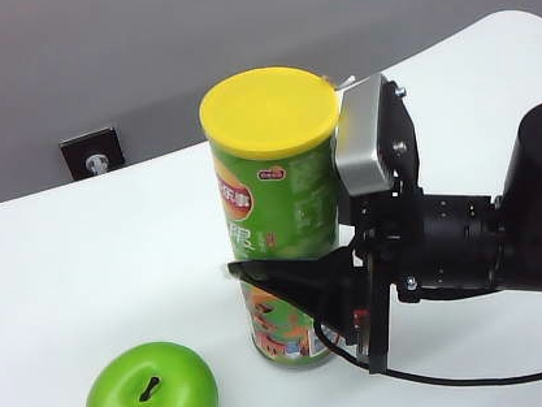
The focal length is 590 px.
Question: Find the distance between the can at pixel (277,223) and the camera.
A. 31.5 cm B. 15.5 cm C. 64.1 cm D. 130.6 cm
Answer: A

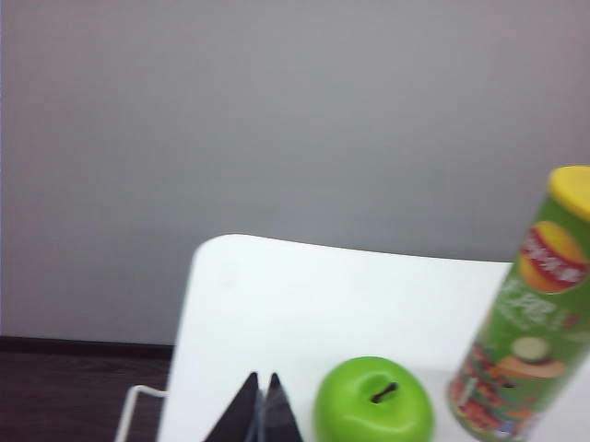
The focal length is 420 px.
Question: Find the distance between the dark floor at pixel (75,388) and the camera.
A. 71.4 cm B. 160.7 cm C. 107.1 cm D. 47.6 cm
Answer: C

